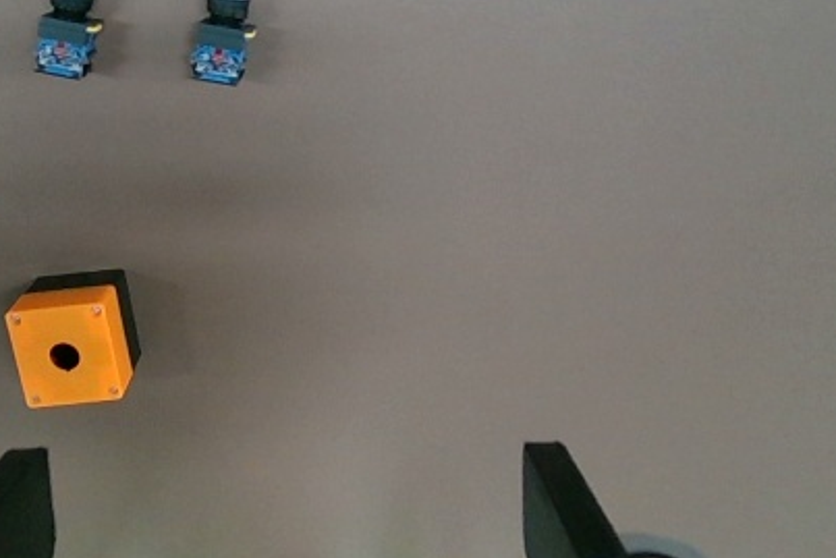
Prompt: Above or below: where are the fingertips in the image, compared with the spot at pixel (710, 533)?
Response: The fingertips appear above the spot at pixel (710, 533) in the image.

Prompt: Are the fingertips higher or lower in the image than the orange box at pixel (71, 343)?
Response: The fingertips are lower in the image.

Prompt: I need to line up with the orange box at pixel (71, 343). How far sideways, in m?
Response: Maybe 0.18 m to the left.

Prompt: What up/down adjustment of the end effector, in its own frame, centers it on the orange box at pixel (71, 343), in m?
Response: You'd move 0.11 m down.

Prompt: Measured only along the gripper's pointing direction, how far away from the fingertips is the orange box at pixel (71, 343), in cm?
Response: About 40 cm, forward only.

